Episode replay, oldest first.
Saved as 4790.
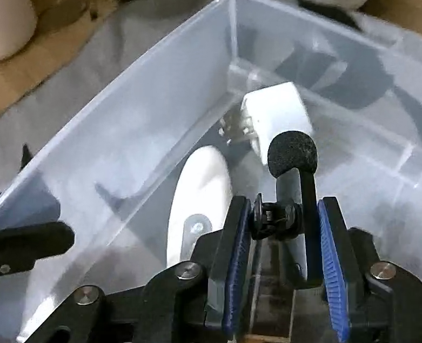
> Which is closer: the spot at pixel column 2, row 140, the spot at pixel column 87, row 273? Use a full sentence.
Between the spot at pixel column 2, row 140 and the spot at pixel column 87, row 273, the one closer to the camera is the spot at pixel column 87, row 273.
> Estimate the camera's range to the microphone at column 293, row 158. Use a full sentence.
In this image, the depth of the microphone at column 293, row 158 is roughly 123mm.
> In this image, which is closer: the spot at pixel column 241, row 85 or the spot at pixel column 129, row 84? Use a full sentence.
Of the spot at pixel column 129, row 84 and the spot at pixel column 241, row 85, the one nearer the lens is the spot at pixel column 129, row 84.
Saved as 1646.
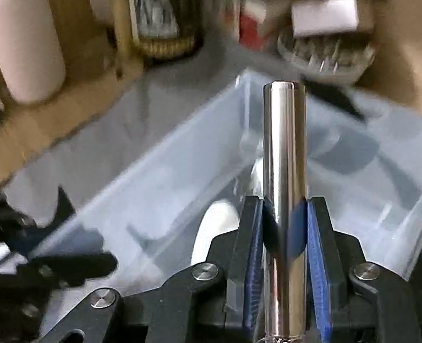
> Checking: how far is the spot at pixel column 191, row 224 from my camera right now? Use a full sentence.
The distance between the lens and the spot at pixel column 191, row 224 is 248mm.
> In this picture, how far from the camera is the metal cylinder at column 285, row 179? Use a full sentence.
The distance between the lens and the metal cylinder at column 285, row 179 is 115mm.
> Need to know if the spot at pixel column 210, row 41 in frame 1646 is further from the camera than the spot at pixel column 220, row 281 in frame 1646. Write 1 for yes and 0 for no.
1
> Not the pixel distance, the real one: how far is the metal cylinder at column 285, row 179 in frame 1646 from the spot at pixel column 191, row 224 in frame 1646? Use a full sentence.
The distance of the metal cylinder at column 285, row 179 in frame 1646 from the spot at pixel column 191, row 224 in frame 1646 is about 144mm.
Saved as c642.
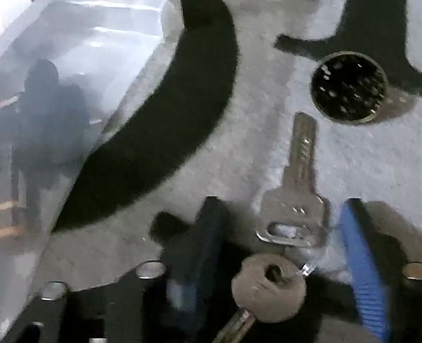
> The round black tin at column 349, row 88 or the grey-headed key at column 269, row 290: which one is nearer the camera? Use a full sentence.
Of the round black tin at column 349, row 88 and the grey-headed key at column 269, row 290, the lower depth value goes to the grey-headed key.
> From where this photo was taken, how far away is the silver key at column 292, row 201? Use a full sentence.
Seen from the camera, the silver key at column 292, row 201 lies at a depth of 123mm.
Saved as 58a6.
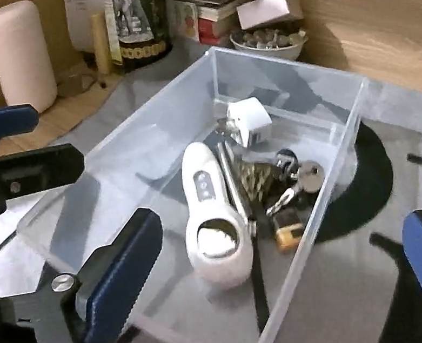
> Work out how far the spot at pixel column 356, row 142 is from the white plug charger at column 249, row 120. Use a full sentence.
As the crow flies, the spot at pixel column 356, row 142 to the white plug charger at column 249, row 120 is 113mm.
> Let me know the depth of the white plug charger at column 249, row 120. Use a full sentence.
From the viewpoint of this photo, the white plug charger at column 249, row 120 is 300mm away.
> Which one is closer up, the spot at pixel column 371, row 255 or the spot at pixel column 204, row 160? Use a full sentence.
Comparing how far the spot at pixel column 371, row 255 and the spot at pixel column 204, row 160 are from the camera, the nearer is the spot at pixel column 371, row 255.
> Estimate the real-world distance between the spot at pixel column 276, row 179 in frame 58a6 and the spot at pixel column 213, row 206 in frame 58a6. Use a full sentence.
The distance from the spot at pixel column 276, row 179 in frame 58a6 to the spot at pixel column 213, row 206 in frame 58a6 is 59mm.
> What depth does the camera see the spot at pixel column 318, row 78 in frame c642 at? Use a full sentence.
The spot at pixel column 318, row 78 in frame c642 sits 132mm from the camera.
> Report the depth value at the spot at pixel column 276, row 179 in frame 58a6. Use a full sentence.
Looking through the camera, the spot at pixel column 276, row 179 in frame 58a6 is about 257mm away.
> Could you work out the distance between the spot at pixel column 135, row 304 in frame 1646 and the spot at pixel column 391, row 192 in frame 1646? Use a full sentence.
In the real scene, the spot at pixel column 135, row 304 in frame 1646 and the spot at pixel column 391, row 192 in frame 1646 are separated by 208mm, point to point.
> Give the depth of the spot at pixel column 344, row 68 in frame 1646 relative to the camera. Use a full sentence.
The range from the camera to the spot at pixel column 344, row 68 in frame 1646 is 301mm.
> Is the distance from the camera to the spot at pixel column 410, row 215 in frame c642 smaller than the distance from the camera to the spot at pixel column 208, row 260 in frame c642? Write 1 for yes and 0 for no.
0
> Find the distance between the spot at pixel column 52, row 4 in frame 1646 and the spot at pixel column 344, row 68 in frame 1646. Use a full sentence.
The direct distance between the spot at pixel column 52, row 4 in frame 1646 and the spot at pixel column 344, row 68 in frame 1646 works out to 379mm.
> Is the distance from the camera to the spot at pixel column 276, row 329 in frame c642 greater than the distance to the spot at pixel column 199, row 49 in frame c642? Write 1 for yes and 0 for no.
0
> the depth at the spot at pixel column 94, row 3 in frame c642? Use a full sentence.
Relative to the camera, the spot at pixel column 94, row 3 in frame c642 sits at a depth of 112mm.
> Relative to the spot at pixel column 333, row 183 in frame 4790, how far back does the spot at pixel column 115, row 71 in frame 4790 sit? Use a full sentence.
The spot at pixel column 115, row 71 in frame 4790 is more remote from the camera than the spot at pixel column 333, row 183 in frame 4790 by 71mm.
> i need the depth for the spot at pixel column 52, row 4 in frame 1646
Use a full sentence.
The picture puts the spot at pixel column 52, row 4 in frame 1646 at a depth of 370mm.
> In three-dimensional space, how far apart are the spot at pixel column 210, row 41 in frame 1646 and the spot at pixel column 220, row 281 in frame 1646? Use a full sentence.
The estimated distance from the spot at pixel column 220, row 281 in frame 1646 to the spot at pixel column 210, row 41 in frame 1646 is 312mm.
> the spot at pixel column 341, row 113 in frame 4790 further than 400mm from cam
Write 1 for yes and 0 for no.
0
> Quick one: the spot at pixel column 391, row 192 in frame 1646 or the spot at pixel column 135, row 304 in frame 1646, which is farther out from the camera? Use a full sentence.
Looking at the spot at pixel column 135, row 304 in frame 1646 and the spot at pixel column 391, row 192 in frame 1646, the one further back is the spot at pixel column 391, row 192 in frame 1646.
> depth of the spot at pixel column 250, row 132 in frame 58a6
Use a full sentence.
Measured from the camera, the spot at pixel column 250, row 132 in frame 58a6 is 299mm away.
